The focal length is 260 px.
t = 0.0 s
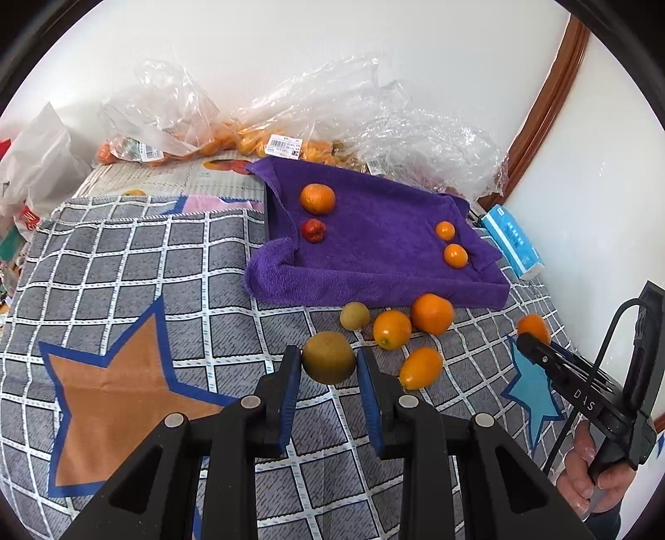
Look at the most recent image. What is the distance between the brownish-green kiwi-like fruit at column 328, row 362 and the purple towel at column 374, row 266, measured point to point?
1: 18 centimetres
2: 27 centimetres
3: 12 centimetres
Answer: 1
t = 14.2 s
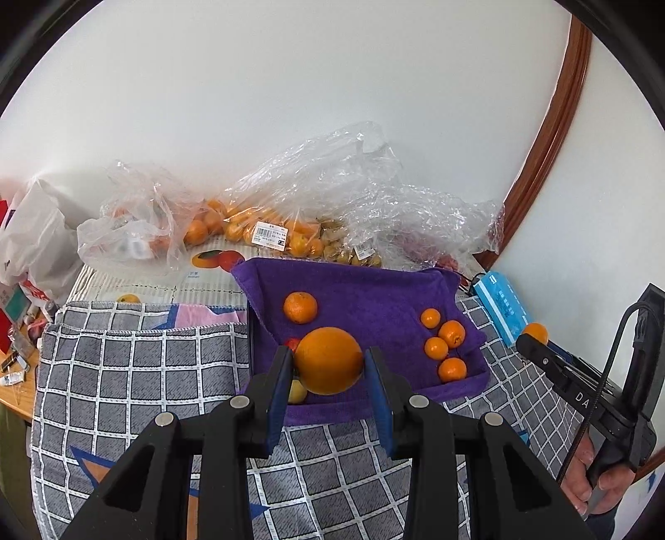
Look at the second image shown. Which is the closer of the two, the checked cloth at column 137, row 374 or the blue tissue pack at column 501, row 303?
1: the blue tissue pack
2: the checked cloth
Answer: 2
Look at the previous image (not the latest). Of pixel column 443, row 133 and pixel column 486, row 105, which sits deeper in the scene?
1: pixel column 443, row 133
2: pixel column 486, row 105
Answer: 2
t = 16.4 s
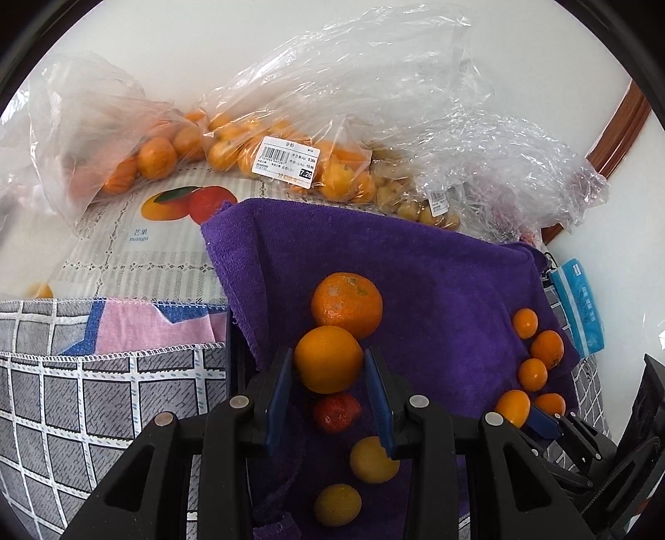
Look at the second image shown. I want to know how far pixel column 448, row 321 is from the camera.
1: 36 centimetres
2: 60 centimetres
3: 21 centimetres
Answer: 1
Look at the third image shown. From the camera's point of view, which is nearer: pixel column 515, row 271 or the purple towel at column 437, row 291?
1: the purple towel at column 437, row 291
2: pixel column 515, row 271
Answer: 1
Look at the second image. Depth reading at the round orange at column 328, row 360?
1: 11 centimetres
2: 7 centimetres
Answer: 1
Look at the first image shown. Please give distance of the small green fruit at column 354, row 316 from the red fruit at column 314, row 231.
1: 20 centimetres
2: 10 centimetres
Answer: 2
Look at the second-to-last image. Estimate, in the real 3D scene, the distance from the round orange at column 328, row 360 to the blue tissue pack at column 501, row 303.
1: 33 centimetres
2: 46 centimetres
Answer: 2
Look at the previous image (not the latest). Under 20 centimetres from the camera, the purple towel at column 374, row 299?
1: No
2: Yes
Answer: 1
